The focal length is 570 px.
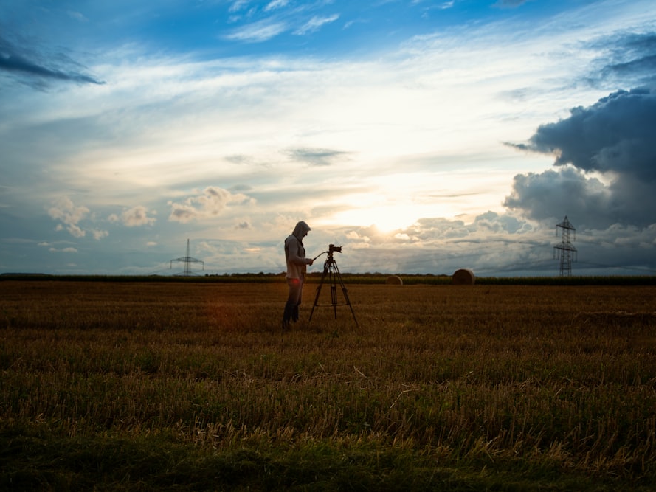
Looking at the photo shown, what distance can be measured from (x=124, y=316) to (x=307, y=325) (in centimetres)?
659

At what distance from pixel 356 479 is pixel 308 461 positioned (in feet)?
1.76

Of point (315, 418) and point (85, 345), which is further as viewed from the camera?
point (85, 345)

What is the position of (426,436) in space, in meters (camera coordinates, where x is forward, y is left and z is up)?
(6.51, -1.14, -2.20)

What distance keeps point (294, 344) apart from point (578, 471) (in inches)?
316

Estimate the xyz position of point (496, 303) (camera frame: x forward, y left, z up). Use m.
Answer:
(26.13, -7.80, -2.68)

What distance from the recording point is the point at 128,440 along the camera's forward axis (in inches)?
235

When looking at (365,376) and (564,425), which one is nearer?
(564,425)

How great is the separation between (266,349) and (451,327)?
6622 millimetres

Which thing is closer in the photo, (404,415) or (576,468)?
(576,468)

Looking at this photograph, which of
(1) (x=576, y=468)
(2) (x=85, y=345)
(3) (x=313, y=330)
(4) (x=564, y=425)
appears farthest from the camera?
(3) (x=313, y=330)

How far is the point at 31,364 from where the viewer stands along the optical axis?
10.5 meters

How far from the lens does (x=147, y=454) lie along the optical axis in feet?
18.7

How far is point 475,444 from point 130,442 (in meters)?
3.64

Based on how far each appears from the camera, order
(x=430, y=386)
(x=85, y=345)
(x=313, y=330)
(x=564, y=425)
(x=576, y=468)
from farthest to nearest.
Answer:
(x=313, y=330)
(x=85, y=345)
(x=430, y=386)
(x=564, y=425)
(x=576, y=468)

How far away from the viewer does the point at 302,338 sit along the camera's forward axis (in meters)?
13.6

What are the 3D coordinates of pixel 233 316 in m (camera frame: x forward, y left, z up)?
(19.07, 3.16, -2.38)

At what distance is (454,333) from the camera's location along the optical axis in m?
15.5

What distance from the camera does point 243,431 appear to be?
6.52 metres

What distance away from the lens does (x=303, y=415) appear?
6999 mm

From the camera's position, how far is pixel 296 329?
15.8 meters

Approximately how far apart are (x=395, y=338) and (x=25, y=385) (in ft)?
26.3

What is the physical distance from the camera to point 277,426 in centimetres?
679
